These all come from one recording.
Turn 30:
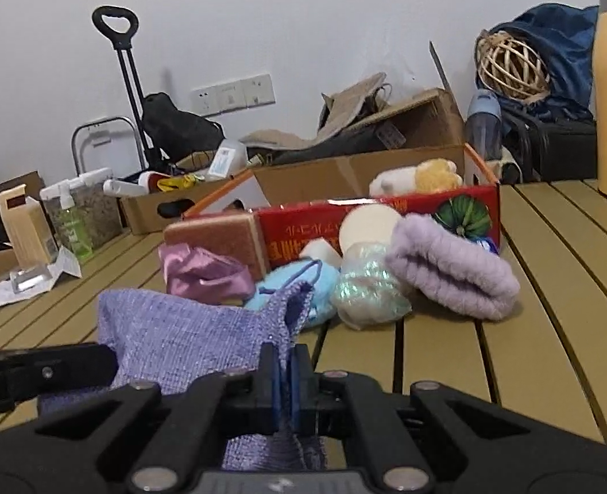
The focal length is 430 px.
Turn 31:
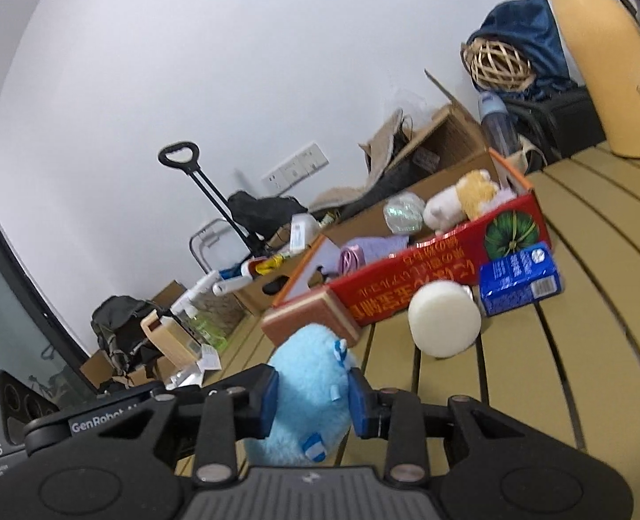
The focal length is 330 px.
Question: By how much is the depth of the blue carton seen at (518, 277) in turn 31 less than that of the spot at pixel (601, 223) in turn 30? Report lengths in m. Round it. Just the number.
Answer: 0.16

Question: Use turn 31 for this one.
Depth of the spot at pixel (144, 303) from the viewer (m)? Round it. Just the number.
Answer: 1.52

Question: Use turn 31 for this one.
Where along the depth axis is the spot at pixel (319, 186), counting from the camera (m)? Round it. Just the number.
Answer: 1.18

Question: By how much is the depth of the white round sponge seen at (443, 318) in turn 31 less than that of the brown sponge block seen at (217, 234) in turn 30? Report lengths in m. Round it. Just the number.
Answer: 0.17

